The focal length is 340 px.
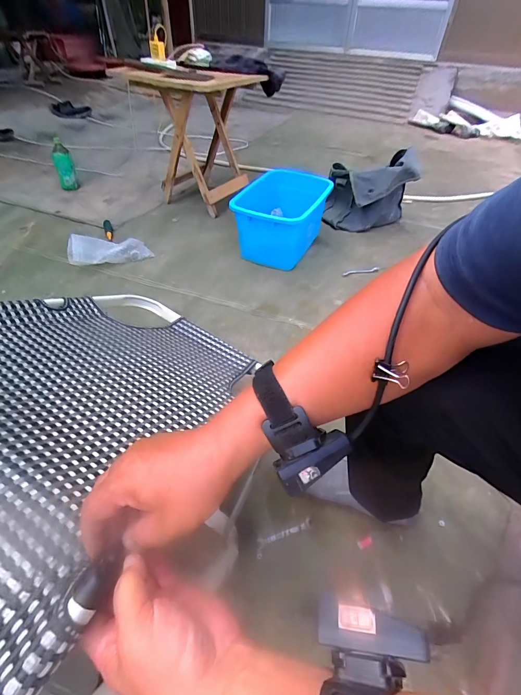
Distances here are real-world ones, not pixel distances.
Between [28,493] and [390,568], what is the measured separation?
581 millimetres

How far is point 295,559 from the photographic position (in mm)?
599

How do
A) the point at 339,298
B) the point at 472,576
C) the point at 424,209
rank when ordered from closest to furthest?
the point at 472,576
the point at 339,298
the point at 424,209

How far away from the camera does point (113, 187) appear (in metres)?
1.694

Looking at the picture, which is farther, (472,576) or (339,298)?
(339,298)

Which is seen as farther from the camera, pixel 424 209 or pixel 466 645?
pixel 424 209

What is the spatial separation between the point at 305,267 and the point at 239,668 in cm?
114.9

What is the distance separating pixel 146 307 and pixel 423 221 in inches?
48.81

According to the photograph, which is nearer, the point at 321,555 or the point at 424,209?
the point at 321,555

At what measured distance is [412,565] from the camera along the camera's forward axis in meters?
0.605

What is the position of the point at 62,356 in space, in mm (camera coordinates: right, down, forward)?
(-323, 14, 557)

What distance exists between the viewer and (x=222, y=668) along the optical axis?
22.2 cm

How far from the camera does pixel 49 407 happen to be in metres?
0.457

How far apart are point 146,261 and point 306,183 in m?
0.656

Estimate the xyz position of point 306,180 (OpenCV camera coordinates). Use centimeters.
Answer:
(17.0, -62.4, 127.0)

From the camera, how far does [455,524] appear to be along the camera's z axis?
657 millimetres

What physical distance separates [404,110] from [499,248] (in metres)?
2.716

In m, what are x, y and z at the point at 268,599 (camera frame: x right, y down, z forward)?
(0.012, 0.406, 0.549)

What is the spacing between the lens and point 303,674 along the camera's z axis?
223mm

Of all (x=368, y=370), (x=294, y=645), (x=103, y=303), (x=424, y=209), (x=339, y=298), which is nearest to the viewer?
(x=368, y=370)

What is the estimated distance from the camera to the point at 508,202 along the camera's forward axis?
0.197m

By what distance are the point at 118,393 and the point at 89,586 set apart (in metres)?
0.306

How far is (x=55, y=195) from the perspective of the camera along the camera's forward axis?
156.4cm
